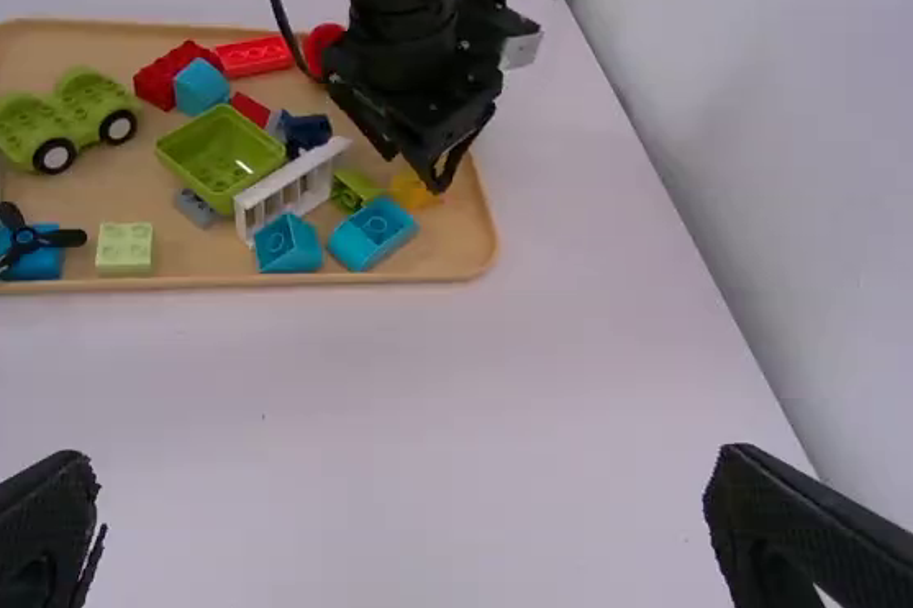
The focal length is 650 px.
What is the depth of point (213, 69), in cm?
49.8
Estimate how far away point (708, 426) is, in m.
0.419
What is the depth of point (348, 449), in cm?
36.7
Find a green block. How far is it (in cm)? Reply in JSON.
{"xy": [125, 245], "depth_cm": 39.7}
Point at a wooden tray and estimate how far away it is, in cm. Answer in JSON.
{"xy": [117, 184], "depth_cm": 44.8}
